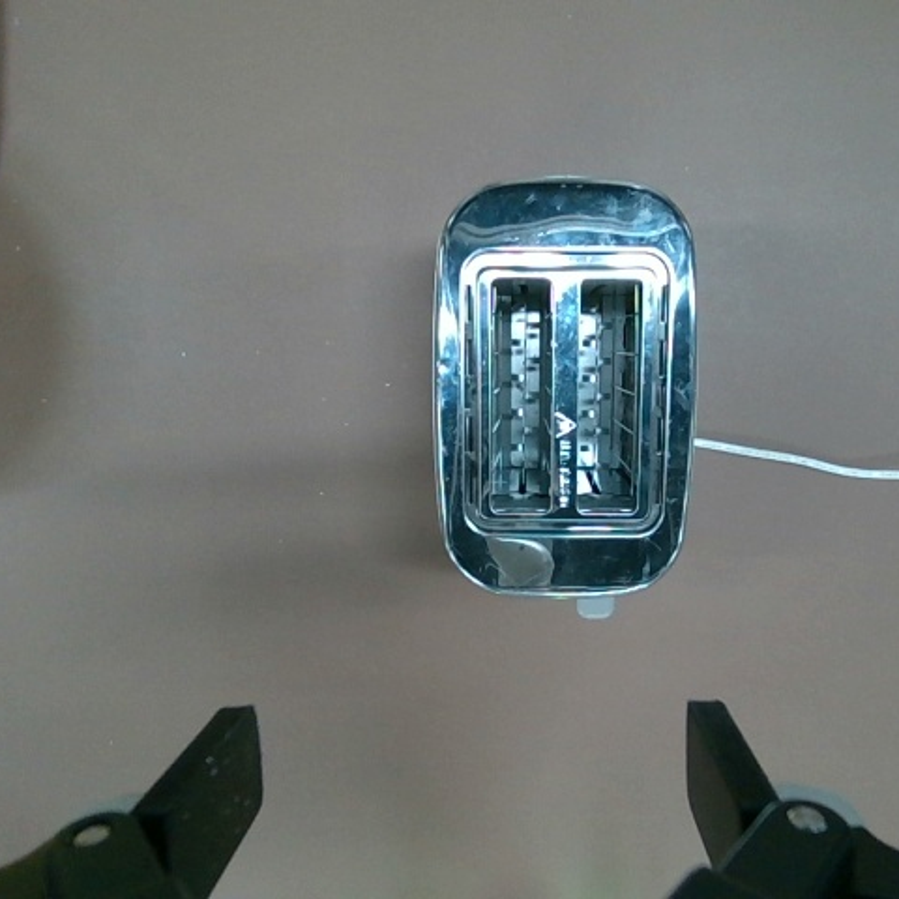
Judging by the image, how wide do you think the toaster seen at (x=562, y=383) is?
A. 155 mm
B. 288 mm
A

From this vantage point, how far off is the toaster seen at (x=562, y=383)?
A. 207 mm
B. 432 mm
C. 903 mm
B

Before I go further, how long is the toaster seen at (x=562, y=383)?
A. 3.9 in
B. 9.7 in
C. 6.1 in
B

